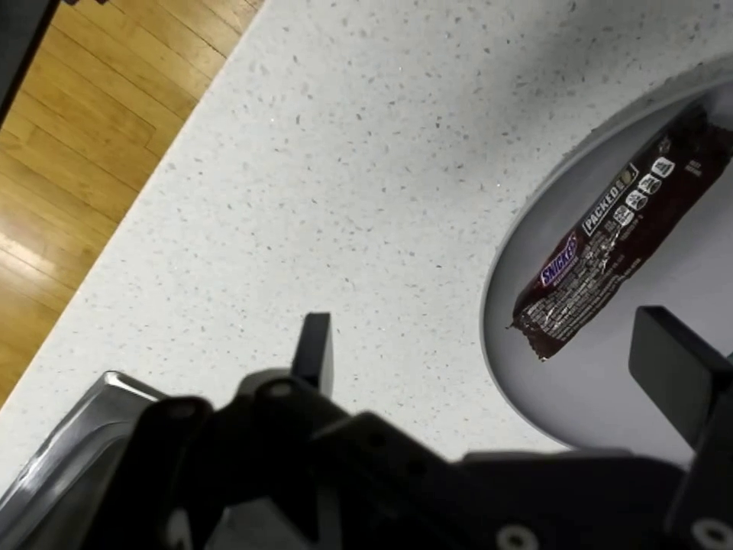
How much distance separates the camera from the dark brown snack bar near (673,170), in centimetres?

Seen from the camera, the dark brown snack bar near (673,170) lies at a depth of 23.4 cm.

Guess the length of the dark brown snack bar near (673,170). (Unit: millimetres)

The physical length of the dark brown snack bar near (673,170) comes to roughly 129 mm.

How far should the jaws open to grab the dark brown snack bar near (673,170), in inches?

The real-world width of the dark brown snack bar near (673,170) is close to 1.3 in.

